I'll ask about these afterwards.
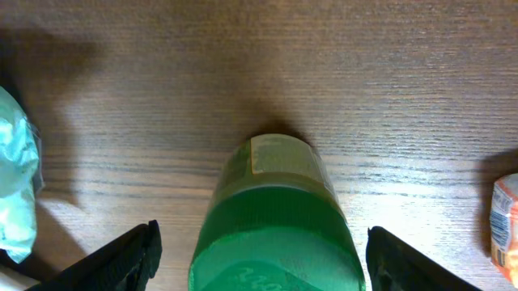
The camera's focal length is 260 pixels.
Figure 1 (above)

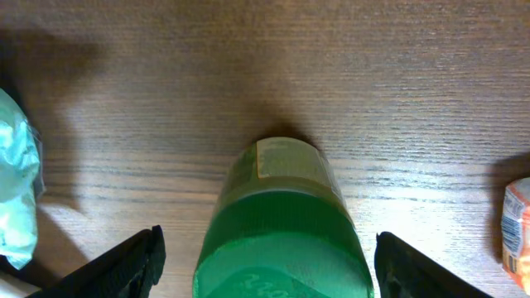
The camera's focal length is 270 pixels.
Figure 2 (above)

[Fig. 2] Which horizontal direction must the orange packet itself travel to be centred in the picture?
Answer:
left
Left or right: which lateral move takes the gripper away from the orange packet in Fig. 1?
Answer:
left
